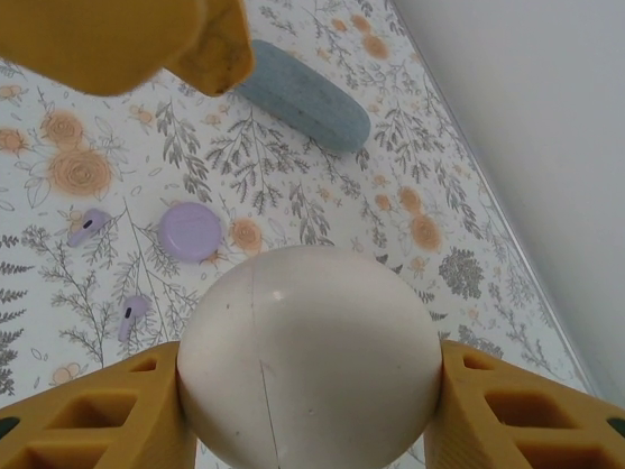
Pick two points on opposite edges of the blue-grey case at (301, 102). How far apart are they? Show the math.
Physical size ≈ 6.3 cm
Endpoints: (288, 125), (319, 74)
Apparent size = √((319 − 288)² + (125 − 74)²) = 60 px
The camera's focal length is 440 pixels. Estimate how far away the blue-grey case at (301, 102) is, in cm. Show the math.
Distance = focal length × physical size / apparent size = 440 × 6.3 / 60 = 46.2 cm
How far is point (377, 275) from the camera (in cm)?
7.9
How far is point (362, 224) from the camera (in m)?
0.451
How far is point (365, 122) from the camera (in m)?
0.471
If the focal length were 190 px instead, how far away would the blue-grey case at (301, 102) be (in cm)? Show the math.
Distance = focal length × physical size / apparent size = 190 × 6.3 / 60 = 19.9 cm
